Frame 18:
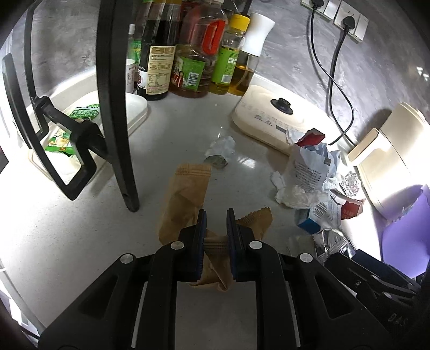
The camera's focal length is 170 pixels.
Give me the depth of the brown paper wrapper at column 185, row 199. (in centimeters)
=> 11.2 centimetres
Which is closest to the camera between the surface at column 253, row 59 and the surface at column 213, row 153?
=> The surface at column 213, row 153
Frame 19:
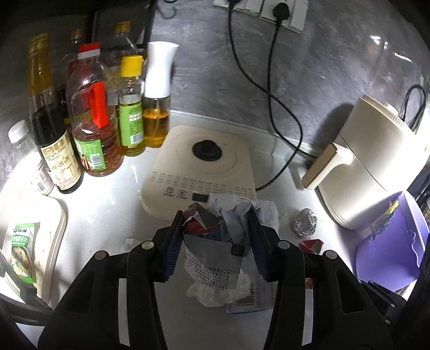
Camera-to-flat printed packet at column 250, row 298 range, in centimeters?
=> 14.5 centimetres
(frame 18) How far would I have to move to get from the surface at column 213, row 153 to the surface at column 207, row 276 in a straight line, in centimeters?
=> 12.8 centimetres
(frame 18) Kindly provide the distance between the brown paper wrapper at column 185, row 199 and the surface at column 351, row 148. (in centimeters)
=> 53.5 centimetres
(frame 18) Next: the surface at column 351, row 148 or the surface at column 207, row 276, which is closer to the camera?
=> The surface at column 207, row 276
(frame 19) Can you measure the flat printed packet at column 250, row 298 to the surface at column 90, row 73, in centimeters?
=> 34.3 centimetres
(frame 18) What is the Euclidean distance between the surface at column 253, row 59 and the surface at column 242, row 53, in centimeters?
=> 3.0 centimetres
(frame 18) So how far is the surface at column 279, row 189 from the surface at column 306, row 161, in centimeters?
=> 4.7 centimetres
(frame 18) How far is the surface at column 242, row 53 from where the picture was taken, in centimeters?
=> 28.5 centimetres
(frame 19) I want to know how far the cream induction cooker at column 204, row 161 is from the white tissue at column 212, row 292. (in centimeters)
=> 20.6 centimetres
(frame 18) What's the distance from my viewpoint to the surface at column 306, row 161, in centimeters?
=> 16.6 centimetres
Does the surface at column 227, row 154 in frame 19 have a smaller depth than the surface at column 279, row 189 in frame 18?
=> No
